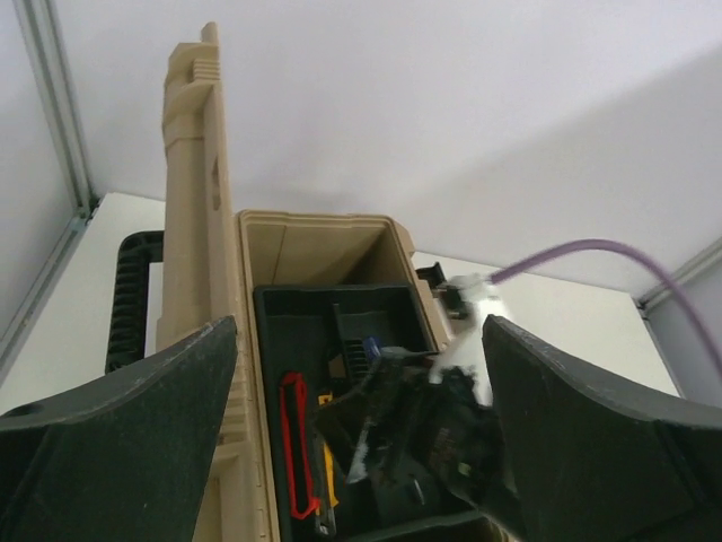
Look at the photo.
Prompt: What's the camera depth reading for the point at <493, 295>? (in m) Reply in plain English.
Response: 0.298 meters from the camera.

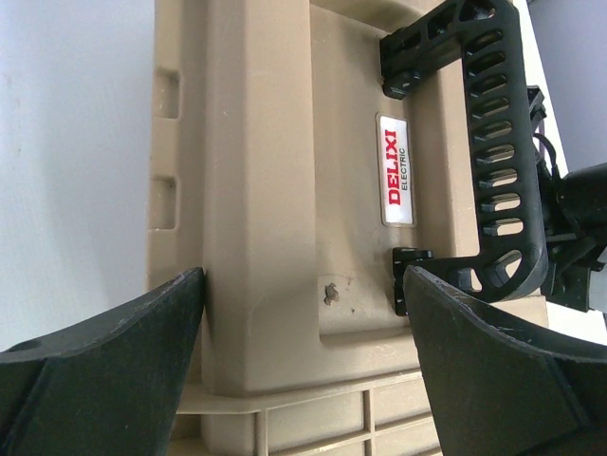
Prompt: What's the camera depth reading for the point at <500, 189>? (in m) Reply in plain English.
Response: 0.151 meters from the camera.

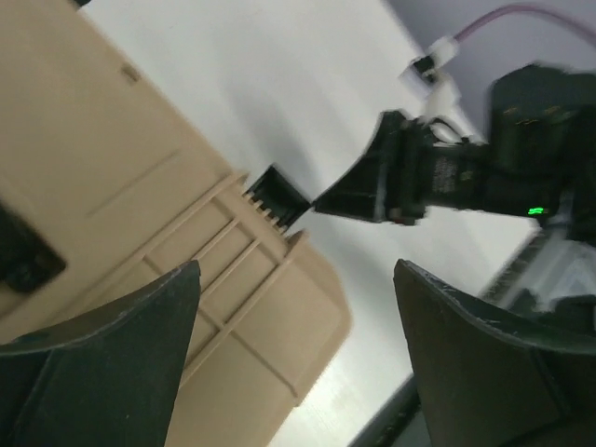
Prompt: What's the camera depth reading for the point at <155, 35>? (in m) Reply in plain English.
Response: 0.469 meters from the camera.

